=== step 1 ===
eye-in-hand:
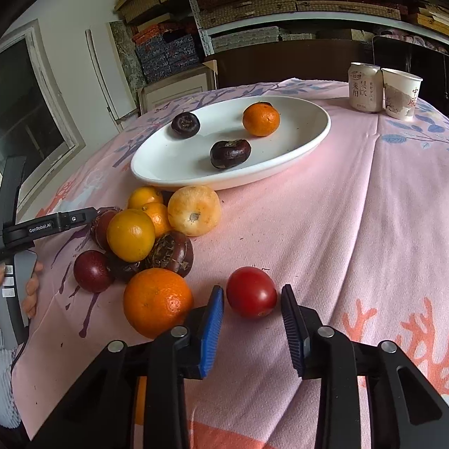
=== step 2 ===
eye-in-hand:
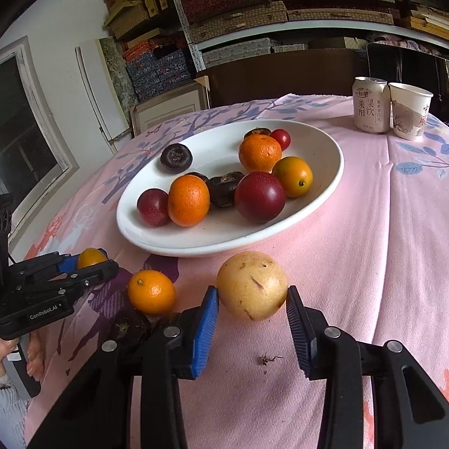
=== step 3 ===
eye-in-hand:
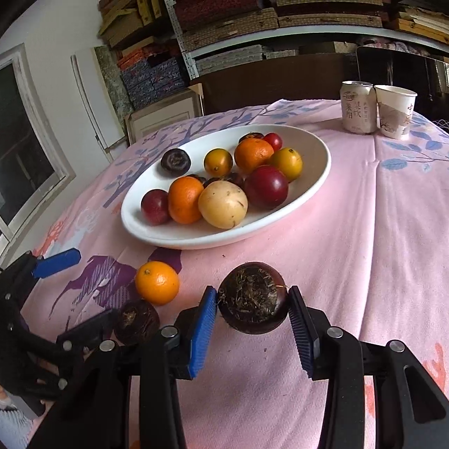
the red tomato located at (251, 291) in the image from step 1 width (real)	2.7 cm
